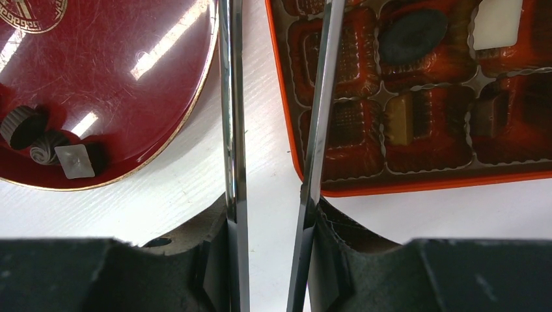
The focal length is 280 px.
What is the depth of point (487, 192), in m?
0.197
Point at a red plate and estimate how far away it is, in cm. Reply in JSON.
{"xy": [106, 58], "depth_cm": 20.3}
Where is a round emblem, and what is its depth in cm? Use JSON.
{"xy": [33, 15], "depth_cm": 19.9}
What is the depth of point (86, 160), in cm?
21.7
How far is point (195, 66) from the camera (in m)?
0.195
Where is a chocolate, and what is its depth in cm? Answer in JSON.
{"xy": [413, 36], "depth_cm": 16.7}
